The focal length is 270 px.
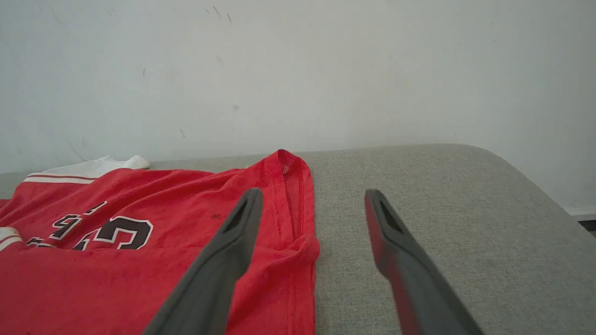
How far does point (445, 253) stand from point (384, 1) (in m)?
0.392

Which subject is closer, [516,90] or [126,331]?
[126,331]

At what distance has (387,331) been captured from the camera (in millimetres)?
185

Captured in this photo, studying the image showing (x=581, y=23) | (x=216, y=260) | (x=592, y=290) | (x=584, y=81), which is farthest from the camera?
(x=584, y=81)

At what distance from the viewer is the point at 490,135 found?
532 mm

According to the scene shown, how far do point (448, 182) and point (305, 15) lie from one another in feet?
1.119

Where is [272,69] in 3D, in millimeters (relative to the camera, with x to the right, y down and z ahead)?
(-46, -180, 490)

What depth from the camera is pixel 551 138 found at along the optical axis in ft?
1.718

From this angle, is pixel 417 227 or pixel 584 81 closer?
pixel 417 227

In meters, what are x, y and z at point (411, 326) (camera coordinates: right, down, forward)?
(0.027, 0.037, 0.062)

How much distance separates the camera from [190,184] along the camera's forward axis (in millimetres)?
333

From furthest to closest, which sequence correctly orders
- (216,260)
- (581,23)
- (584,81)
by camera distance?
(584,81), (581,23), (216,260)

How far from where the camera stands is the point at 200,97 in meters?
0.531

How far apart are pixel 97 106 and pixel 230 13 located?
1.119 feet

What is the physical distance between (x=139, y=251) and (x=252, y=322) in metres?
0.127

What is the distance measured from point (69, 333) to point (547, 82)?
0.746 metres

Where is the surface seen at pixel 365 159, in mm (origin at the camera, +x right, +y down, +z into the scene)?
(100, -11, 393)

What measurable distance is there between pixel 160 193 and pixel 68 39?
0.395 meters

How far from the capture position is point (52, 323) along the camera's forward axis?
20.5 centimetres

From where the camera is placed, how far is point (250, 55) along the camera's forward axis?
0.479m

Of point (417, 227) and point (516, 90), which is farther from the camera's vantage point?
point (516, 90)

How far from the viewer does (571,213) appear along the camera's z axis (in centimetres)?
63.2

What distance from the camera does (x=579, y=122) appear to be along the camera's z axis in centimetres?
49.8
